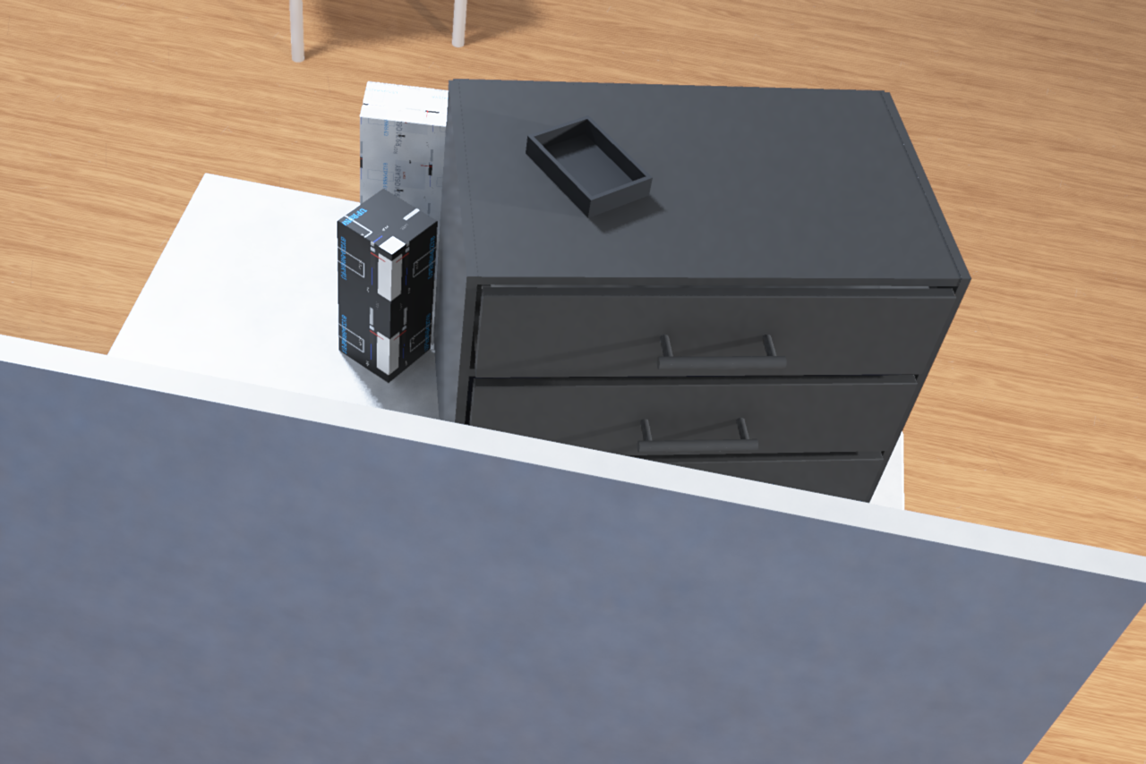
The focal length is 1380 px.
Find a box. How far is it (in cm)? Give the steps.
Location: (385, 284)
Edges: (387, 191), (387, 382)
Apparent size = 382 - 191 = 191 px
Actual size ≈ 21.4 cm
Depth = focal length · actual size / apparent size = 1380 · 21.4 / 191 = 154.6 cm
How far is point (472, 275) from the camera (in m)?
1.139
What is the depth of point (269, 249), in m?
1.636
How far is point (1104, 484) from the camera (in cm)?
256.7
